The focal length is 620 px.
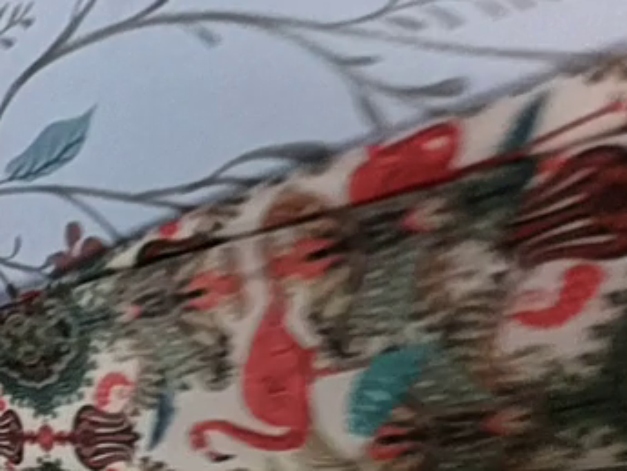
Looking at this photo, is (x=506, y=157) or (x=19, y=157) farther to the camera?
(x=19, y=157)

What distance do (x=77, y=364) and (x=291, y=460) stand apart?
4.3cm

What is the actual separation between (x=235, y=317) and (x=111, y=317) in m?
0.025

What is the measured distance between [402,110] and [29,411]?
0.293 ft

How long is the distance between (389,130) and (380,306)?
0.021 m

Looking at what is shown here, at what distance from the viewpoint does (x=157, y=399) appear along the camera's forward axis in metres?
0.088

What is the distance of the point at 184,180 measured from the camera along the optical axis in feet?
0.299

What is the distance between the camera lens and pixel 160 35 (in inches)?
3.46

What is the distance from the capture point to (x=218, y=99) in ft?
0.280

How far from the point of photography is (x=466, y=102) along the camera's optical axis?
0.231ft

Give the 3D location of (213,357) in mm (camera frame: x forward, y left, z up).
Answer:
(83, 13, -17)

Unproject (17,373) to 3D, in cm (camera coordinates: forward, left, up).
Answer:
(11.0, 5.7, -2.8)

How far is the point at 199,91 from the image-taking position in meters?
0.087

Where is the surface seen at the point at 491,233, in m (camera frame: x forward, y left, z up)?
(0.065, -0.019, 0.000)

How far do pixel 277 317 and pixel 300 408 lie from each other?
0.039 feet

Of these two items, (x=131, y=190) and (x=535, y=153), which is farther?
(x=131, y=190)

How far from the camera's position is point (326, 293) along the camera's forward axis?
74 mm

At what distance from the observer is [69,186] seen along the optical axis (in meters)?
0.103

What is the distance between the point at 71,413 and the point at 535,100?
0.089m

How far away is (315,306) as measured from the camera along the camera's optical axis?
0.244ft
